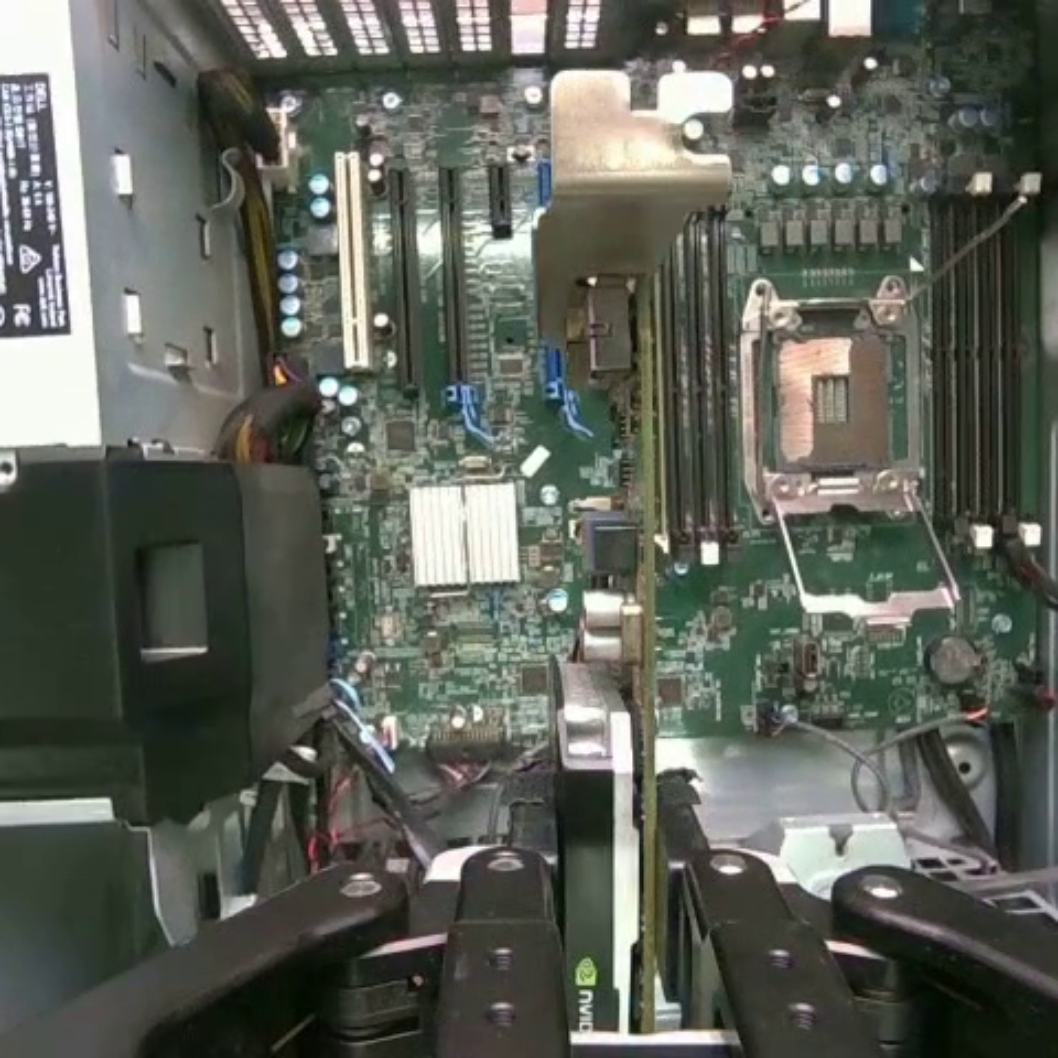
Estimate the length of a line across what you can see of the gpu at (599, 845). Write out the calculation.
Physical size ≈ 1.2 cm
Opposite edges: (559, 847), (636, 844)
Size in pixels = √((636 - 559)² + (847 - 844)²) = 77 px
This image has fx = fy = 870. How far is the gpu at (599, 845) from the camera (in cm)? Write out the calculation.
Distance from the camera = focal length · physical size / size in pixels = 870 · 1.2 / 77 = 13.6 cm
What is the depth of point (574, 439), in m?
0.368
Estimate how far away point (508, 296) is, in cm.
36.4
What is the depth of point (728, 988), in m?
0.080
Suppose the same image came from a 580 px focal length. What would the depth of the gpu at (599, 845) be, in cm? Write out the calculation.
Distance from the camera = focal length · physical size / size in pixels = 580 · 1.2 / 77 = 9.0 cm
